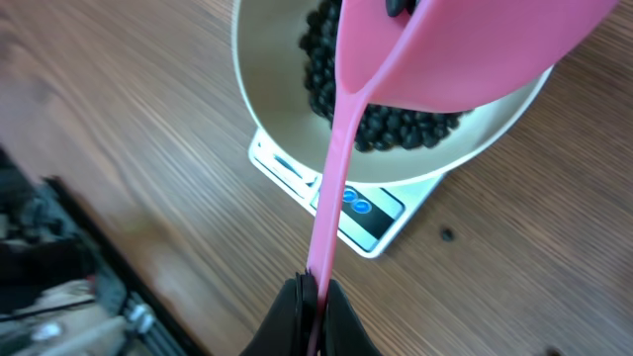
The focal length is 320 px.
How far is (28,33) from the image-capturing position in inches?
19.17

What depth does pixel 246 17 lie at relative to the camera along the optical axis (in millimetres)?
196

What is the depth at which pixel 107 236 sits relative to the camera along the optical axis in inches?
18.37

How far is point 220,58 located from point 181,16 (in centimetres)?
7.2

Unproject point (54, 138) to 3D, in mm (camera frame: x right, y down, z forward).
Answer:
(-403, -60, 495)

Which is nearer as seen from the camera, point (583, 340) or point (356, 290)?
point (583, 340)

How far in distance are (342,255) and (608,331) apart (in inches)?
7.62

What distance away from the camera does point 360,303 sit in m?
0.295

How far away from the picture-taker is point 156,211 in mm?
407

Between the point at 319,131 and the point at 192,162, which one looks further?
the point at 192,162

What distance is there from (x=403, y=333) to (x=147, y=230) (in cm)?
33.6

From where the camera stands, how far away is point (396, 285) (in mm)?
278

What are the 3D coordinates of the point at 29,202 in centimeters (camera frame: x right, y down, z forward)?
(-45.6, 3.9, 50.9)

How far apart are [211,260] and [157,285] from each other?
0.114 metres

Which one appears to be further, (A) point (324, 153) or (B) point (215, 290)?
(B) point (215, 290)

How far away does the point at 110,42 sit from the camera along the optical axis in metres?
0.404

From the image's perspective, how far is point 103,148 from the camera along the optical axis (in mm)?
441
